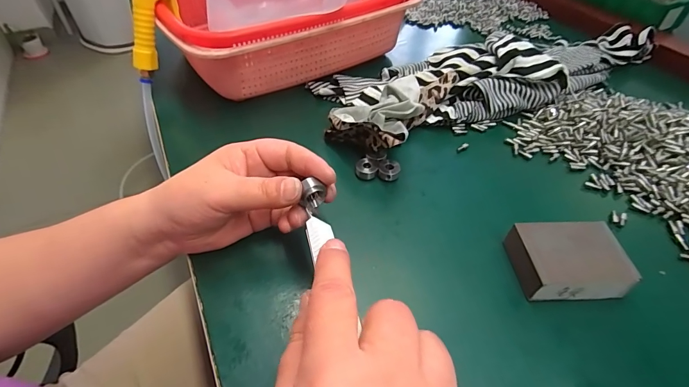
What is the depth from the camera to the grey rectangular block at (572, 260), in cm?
25.7
